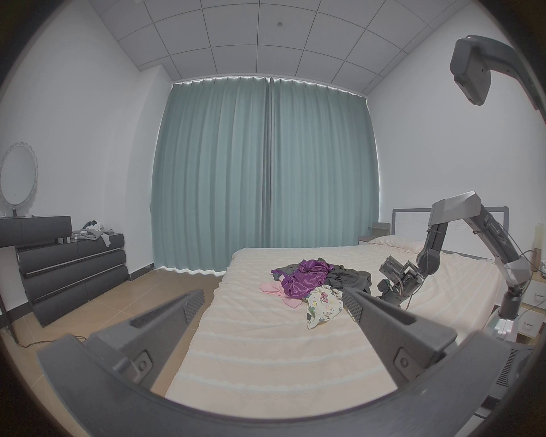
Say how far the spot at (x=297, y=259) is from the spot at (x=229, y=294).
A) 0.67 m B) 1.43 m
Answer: A
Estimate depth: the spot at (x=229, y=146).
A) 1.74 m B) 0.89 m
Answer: A
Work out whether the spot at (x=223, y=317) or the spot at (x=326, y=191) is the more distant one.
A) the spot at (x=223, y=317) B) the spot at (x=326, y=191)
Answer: B
